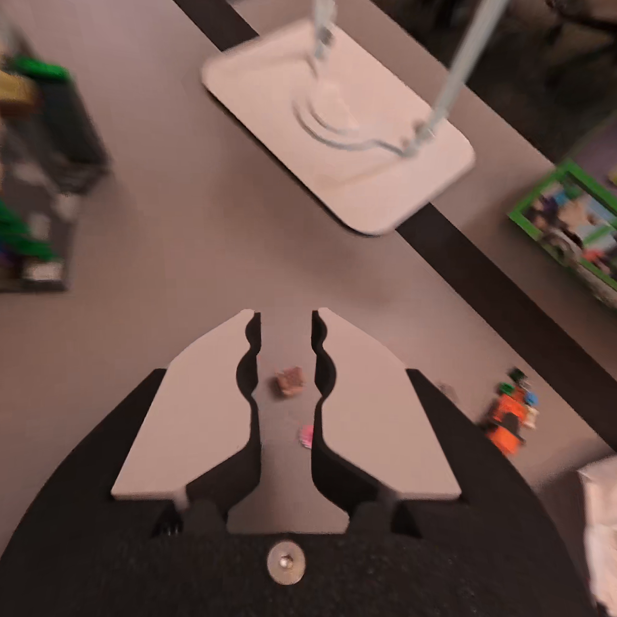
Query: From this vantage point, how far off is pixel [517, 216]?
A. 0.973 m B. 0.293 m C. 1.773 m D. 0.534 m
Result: B
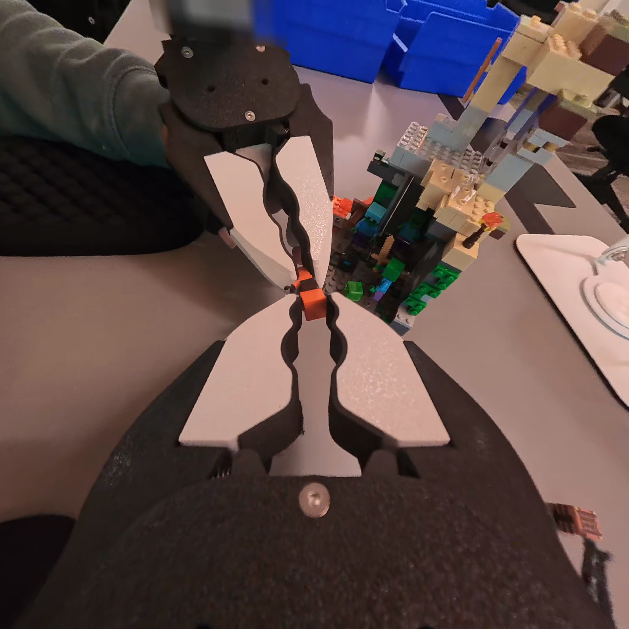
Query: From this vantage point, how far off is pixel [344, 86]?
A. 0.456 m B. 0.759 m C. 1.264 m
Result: A
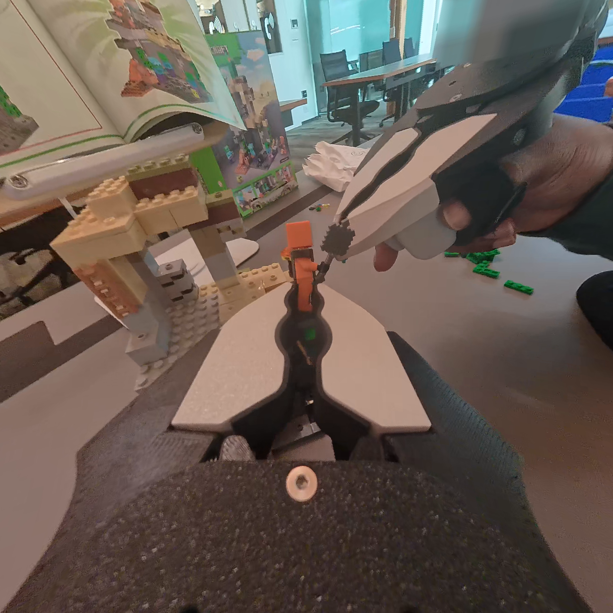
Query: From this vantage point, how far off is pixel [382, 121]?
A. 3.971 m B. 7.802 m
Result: A
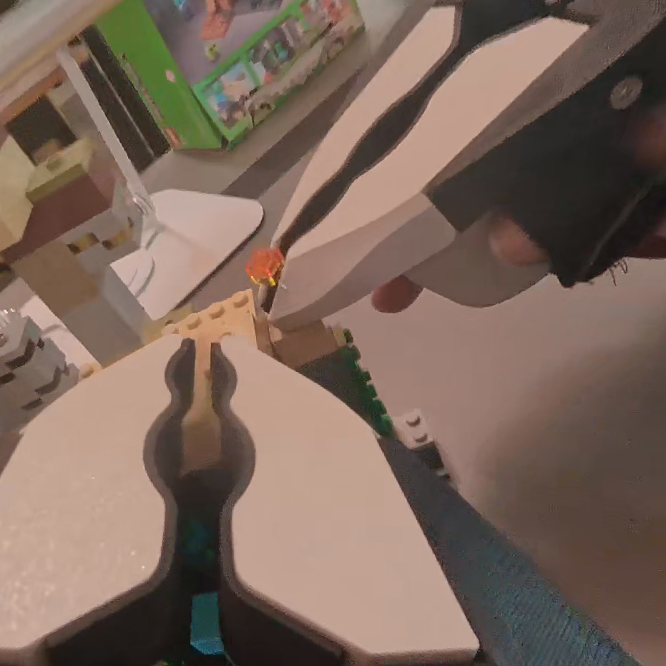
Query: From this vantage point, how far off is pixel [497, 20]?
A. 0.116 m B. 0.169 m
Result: B
